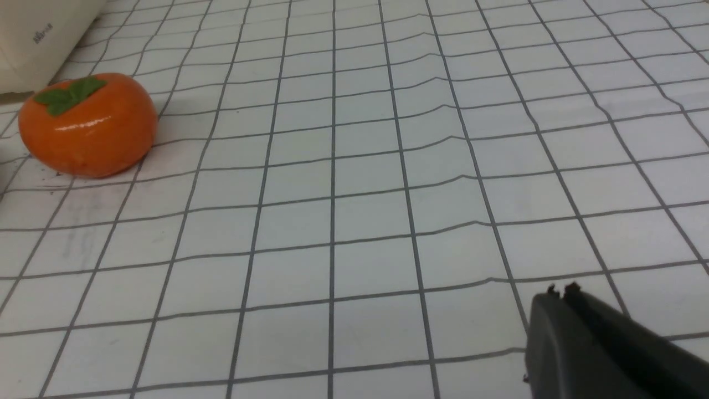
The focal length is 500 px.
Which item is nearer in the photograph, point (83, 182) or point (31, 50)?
point (83, 182)

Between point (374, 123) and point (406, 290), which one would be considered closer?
point (406, 290)

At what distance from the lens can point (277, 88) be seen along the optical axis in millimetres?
426

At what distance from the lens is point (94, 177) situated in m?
0.371

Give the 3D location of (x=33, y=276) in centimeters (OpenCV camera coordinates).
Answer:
(-20.2, 4.2, 30.7)

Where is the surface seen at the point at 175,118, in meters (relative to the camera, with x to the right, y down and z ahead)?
(-0.156, -0.074, 0.414)

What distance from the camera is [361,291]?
269 millimetres

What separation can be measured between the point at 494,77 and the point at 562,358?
1.123 feet

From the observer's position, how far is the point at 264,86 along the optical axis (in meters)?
0.432

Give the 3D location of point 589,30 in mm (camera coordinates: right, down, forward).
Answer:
(189, -151, 426)

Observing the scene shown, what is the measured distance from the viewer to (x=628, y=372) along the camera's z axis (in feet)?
0.273

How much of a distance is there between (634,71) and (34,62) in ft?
1.619

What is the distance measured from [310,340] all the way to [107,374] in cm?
10.3

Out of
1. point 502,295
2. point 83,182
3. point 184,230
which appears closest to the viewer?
point 502,295

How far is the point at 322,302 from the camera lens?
0.268 meters

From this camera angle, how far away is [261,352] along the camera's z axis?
0.826 feet

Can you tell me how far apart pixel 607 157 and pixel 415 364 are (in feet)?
0.604

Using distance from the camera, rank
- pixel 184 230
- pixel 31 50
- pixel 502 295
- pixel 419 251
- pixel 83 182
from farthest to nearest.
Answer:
pixel 31 50, pixel 83 182, pixel 184 230, pixel 419 251, pixel 502 295

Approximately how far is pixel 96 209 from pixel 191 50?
0.713ft

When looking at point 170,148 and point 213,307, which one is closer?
point 213,307

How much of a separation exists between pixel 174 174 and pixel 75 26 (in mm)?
257

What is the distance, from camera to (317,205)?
32.1 centimetres

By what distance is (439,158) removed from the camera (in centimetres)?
33.7
